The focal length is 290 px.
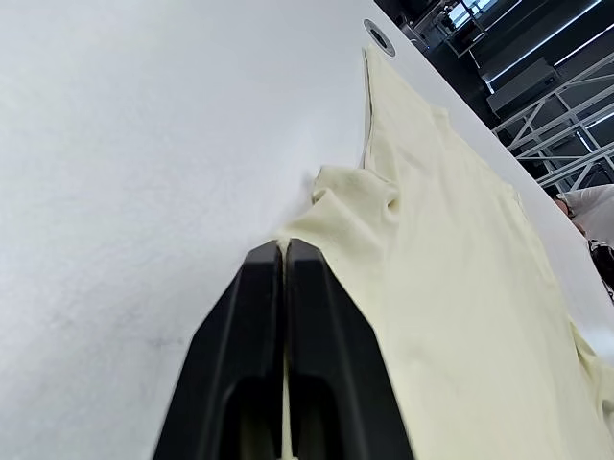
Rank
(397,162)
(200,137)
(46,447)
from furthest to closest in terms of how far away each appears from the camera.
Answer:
(397,162)
(200,137)
(46,447)

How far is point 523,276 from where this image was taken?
1.030ft

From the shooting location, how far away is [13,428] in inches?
2.43

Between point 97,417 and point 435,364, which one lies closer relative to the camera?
point 97,417

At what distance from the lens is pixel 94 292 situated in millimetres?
83

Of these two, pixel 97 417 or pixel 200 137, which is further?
pixel 200 137

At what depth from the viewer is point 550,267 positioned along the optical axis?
0.389 metres

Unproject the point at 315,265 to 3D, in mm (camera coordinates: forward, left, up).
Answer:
(79, -3, -6)

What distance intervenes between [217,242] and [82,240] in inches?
1.64

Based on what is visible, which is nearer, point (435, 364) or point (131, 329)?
point (131, 329)

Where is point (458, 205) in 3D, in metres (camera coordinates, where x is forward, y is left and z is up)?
(0.283, -0.149, 0.036)

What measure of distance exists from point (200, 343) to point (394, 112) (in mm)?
289

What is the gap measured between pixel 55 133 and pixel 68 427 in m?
0.088

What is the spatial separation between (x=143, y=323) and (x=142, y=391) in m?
0.019

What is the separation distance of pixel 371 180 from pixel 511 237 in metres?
0.268

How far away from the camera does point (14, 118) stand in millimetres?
89

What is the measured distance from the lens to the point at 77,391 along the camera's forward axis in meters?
0.072

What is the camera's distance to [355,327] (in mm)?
64

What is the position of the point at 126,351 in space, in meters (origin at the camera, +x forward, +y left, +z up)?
(0.082, 0.050, -0.031)

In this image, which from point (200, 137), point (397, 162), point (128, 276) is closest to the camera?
point (128, 276)

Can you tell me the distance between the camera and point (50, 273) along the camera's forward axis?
7.9cm

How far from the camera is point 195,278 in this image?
0.335 ft

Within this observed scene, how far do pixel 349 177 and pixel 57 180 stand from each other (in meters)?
0.130
